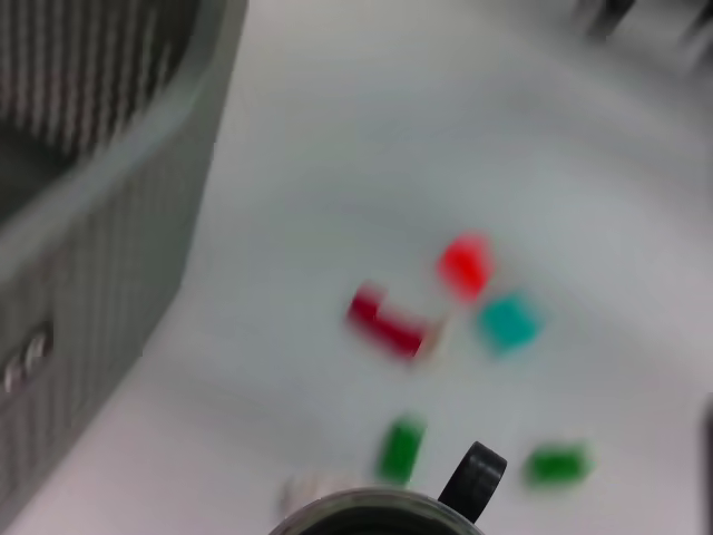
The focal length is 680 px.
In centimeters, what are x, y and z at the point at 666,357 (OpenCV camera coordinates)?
(20.8, 5.6, 44.8)

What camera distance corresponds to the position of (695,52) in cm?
77.4

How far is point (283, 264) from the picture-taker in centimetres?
40.3

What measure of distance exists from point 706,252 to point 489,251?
0.198 meters

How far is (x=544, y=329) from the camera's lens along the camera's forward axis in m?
0.432

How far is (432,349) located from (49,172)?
244mm

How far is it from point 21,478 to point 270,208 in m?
0.222

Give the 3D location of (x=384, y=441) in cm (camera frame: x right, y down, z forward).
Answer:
(1.8, 8.7, 34.6)

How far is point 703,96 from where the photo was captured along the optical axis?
71.7cm

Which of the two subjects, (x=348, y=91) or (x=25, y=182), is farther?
(x=348, y=91)

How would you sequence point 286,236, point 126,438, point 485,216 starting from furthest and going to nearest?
point 485,216, point 286,236, point 126,438

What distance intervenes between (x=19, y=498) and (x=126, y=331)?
0.075 m

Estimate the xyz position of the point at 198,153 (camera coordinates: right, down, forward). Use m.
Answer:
(-0.062, -0.049, 0.281)

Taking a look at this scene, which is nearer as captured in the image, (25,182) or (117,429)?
(117,429)

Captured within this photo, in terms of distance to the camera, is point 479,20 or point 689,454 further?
point 479,20

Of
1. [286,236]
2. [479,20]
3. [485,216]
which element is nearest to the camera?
[286,236]

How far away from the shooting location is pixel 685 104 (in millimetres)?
692

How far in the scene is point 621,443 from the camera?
1.281 ft

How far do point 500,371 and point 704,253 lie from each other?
0.245 metres

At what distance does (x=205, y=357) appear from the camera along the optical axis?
0.347m

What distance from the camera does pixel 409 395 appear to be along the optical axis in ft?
1.210

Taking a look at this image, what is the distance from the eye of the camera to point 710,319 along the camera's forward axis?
487 mm

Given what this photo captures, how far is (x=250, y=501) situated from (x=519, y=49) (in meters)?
0.524
